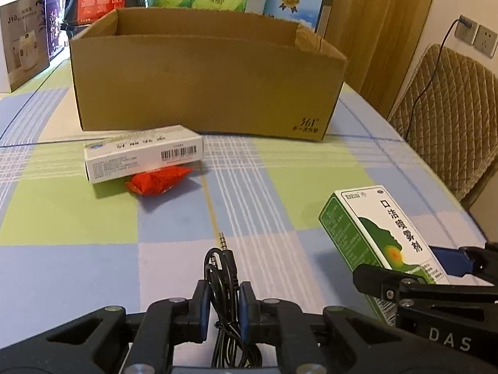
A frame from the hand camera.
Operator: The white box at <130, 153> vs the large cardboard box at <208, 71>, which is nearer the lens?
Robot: white box
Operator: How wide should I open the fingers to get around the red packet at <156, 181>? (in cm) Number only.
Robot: 2.3
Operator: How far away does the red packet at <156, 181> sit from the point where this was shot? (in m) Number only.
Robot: 0.265
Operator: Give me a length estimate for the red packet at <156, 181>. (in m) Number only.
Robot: 0.056
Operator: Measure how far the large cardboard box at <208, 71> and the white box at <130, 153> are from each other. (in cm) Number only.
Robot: 13.4
